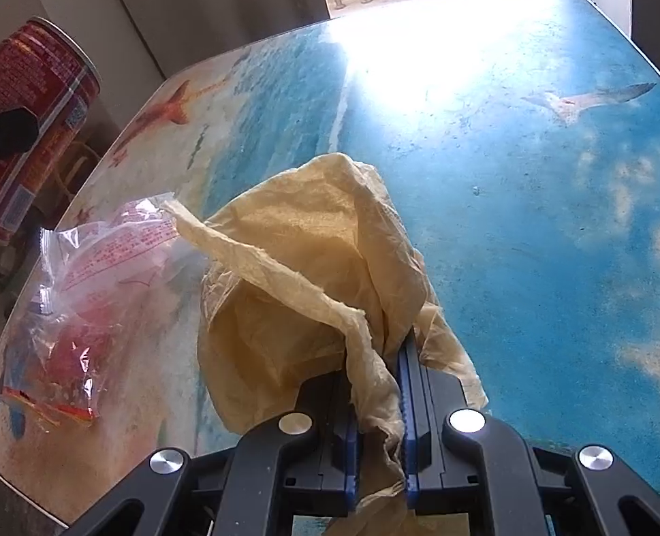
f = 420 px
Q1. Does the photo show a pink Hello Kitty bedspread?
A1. no

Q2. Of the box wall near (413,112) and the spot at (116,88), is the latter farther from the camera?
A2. I'd need a view that shows the box wall, and this one doesn't.

Q3. Is the spot at (522,246) at less than 0.3 m from the camera?
A3. yes

Q4. If you measured from the camera, would the spot at (652,215) or the spot at (144,157) be closer?
A4. That would be the spot at (652,215).

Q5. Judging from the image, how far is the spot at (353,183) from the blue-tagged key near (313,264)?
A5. I can't find the blue-tagged key in this picture.

Q6. Give the pixel coordinates of the table.
A6. (620,200)

